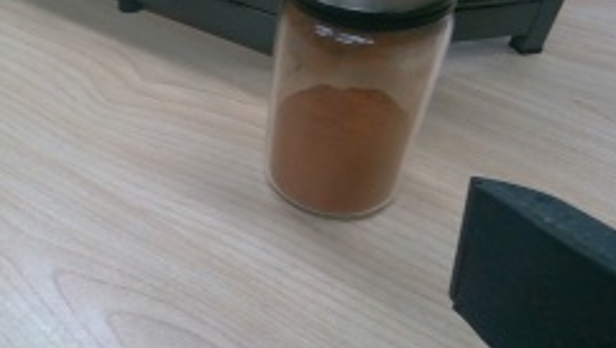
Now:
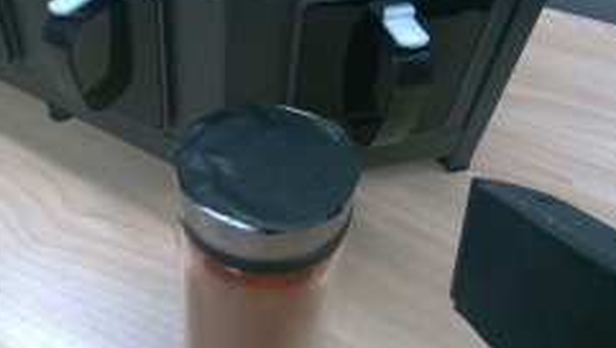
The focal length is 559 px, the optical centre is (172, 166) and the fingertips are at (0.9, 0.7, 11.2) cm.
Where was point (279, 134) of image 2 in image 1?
out of view
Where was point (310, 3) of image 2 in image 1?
out of view
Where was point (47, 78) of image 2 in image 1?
out of view
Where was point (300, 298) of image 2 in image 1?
[401, 80]
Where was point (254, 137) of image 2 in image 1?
out of view
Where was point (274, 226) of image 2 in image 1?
out of view
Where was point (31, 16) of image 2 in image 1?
out of view
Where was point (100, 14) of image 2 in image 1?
out of view
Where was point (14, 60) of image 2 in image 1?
out of view
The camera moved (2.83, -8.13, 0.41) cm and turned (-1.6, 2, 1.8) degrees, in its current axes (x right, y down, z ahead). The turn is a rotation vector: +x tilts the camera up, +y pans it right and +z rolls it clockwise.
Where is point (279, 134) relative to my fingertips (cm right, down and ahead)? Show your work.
In image 1: out of view, so can't triangulate
Depth by eye: about 18.2 cm
Right of the camera = (x - centre x) * depth / focal length = (279 - 172) * 18.2 / 559 = 3.5 cm
Down from the camera = (y - centre y) * depth / focal length = (134 - 166) * 18.2 / 559 = -1.0 cm
Offset = (right, down, depth) - fingertips = (3.5, -1.0, 18.2) - (0.9, 0.7, 11.2) = (2.6, -1.7, 7.0) cm
Would the fingertips close on that exact spot? no
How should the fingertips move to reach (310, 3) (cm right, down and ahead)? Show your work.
In image 1: out of view, so can't triangulate
Depth by eye: about 21.9 cm
Right of the camera = (x - centre x) * depth / focal length = (310 - 172) * 21.9 / 559 = 5.4 cm
Down from the camera = (y - centre y) * depth / focal length = (3 - 166) * 21.9 / 559 = -6.4 cm
Offset = (right, down, depth) - fingertips = (5.4, -6.4, 21.9) - (0.9, 0.7, 11.2) = (4.5, -7.1, 10.7) cm
Would the fingertips close on that exact spot? no
